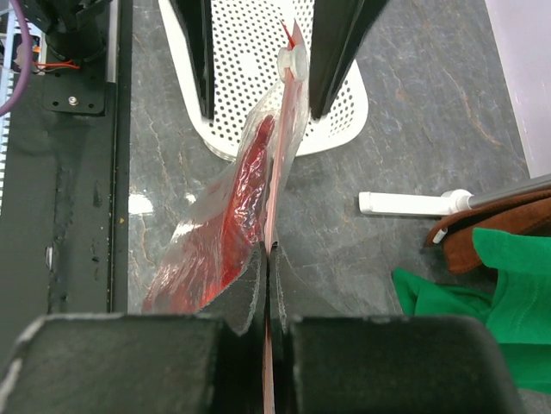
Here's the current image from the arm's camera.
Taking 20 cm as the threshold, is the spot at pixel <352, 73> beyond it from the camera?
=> yes
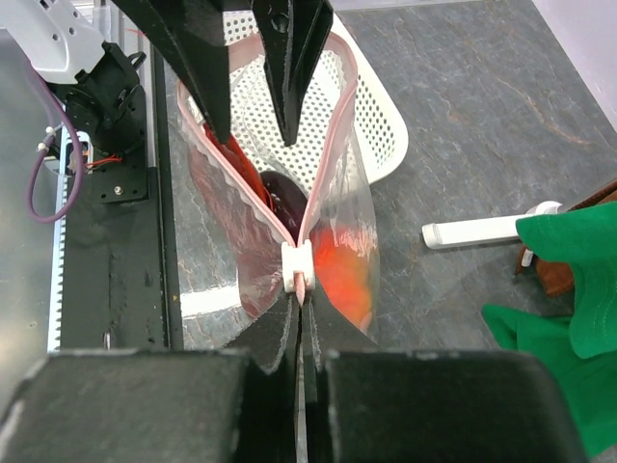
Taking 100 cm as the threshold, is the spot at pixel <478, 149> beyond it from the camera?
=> no
